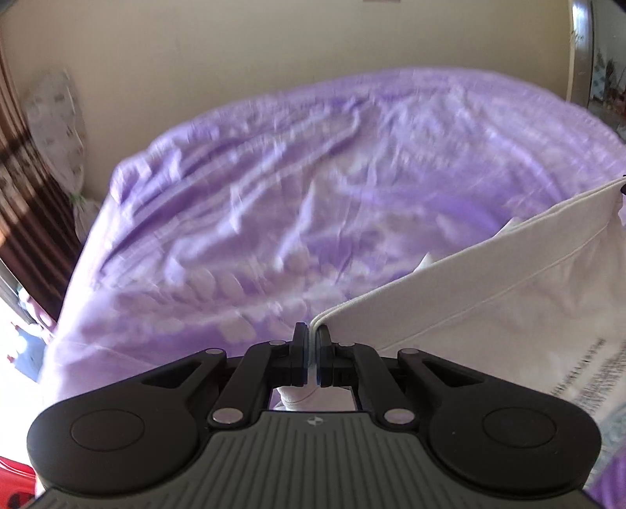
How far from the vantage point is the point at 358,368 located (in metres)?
0.088

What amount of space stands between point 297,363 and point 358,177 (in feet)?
1.271

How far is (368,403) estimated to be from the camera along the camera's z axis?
0.221ft

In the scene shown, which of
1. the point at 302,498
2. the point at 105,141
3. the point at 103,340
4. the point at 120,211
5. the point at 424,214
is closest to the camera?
the point at 302,498

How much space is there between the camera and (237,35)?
1.163 m

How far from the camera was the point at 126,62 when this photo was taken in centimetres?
105.4

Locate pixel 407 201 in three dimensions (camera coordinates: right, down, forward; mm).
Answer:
(129, -82, 382)

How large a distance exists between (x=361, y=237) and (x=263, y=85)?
146.0 centimetres

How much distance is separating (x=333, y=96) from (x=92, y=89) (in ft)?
4.705

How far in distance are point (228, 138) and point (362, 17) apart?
53.53 inches

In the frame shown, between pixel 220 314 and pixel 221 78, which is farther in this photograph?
pixel 221 78

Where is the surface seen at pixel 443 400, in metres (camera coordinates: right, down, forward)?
(0.033, 0.035, 0.062)

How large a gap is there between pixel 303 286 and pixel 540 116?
0.750 m

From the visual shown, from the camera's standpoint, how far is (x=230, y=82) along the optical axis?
1338mm

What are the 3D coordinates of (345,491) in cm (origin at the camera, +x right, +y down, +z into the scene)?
(0.5, 4.0, 3.9)

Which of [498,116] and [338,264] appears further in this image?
[498,116]

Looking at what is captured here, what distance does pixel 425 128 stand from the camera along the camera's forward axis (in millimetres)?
554

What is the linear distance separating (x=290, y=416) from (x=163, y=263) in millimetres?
326

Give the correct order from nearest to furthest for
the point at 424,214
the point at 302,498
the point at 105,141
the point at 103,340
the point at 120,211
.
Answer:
the point at 302,498 < the point at 103,340 < the point at 424,214 < the point at 120,211 < the point at 105,141

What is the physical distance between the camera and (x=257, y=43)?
4.021ft

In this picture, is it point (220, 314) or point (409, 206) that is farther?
point (409, 206)

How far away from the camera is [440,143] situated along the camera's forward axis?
0.498m

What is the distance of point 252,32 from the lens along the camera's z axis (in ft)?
3.850
